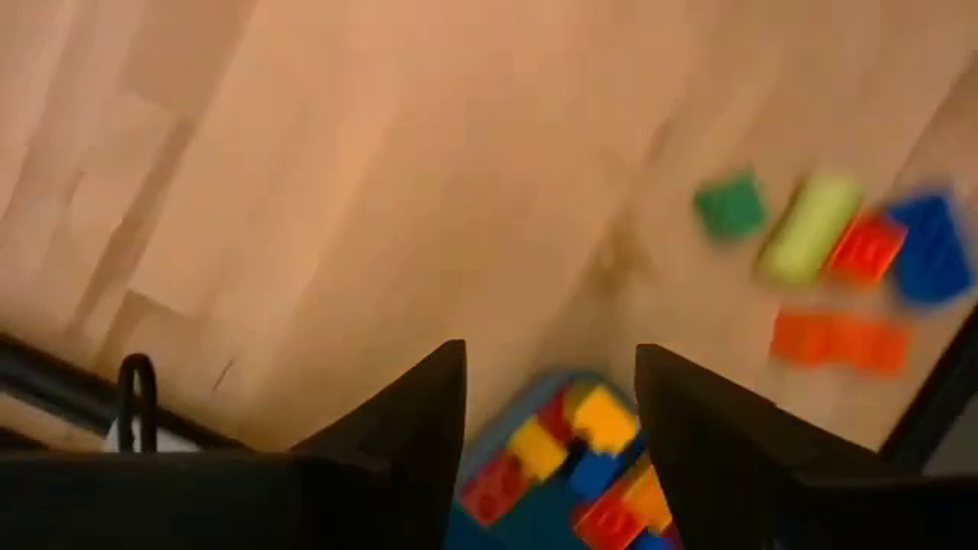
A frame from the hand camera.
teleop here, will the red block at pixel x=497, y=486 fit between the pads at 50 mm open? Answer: yes
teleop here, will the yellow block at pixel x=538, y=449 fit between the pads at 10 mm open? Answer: no
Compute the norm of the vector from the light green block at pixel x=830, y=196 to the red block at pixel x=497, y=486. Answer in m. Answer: 0.24 m
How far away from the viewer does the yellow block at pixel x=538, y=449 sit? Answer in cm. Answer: 27 cm
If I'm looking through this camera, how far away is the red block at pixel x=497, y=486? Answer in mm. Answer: 269 mm
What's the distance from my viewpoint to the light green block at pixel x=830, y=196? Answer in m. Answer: 0.27 m
